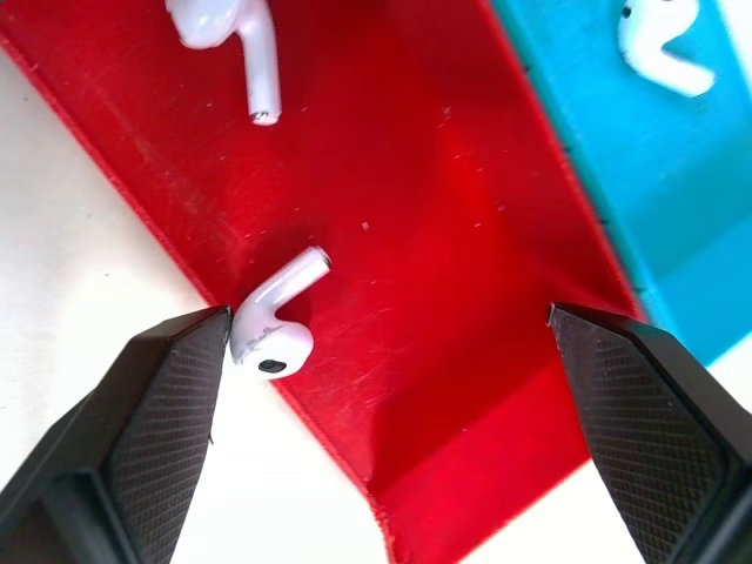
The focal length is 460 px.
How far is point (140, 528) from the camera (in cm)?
6.1
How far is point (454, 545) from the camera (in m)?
0.114
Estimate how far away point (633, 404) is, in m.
0.071
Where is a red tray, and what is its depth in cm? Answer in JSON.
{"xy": [405, 363], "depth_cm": 13.2}
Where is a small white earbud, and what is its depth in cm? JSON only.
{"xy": [651, 22], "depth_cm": 12.7}
